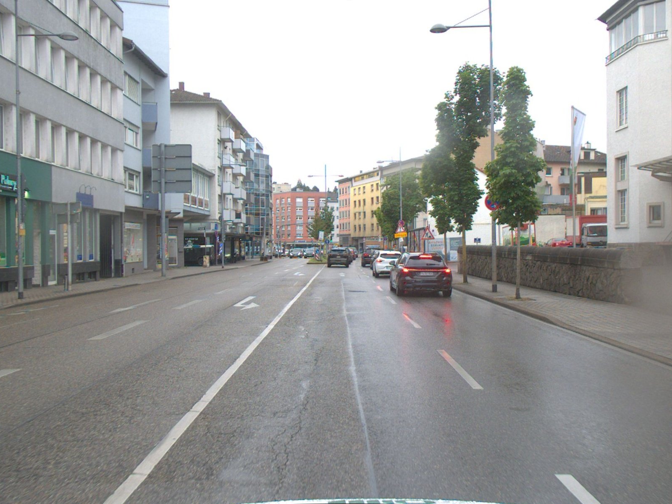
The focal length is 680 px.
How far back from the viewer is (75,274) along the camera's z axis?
1294 inches

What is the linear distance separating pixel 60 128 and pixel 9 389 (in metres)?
26.0

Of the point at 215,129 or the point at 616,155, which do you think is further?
the point at 215,129

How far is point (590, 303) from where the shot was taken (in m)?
18.0

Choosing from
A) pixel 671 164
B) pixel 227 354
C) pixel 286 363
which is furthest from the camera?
pixel 671 164

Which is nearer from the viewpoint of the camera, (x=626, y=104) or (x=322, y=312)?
(x=322, y=312)

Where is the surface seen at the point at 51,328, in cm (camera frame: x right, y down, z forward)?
(-602, 154, 1449)

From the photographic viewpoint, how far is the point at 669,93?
3573 centimetres

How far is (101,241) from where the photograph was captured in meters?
36.2

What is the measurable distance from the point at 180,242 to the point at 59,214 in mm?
29702

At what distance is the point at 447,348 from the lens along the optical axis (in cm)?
1110

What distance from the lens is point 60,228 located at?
31191mm

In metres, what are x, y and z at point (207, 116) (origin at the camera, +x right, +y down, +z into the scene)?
(-13.25, -13.30, 70.25)

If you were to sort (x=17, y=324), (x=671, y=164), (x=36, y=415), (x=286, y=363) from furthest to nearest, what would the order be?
(x=671, y=164), (x=17, y=324), (x=286, y=363), (x=36, y=415)

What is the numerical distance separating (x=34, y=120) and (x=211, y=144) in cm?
4240

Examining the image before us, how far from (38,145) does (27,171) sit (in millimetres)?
2556

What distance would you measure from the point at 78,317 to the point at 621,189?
1278 inches

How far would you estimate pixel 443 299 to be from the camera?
867 inches

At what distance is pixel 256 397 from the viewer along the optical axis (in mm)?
7328

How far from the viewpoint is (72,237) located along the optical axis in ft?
93.2

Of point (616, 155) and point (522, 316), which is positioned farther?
point (616, 155)

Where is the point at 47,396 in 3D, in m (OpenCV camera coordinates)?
(-3.04, 1.45, 7.20)

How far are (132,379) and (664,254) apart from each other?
107ft
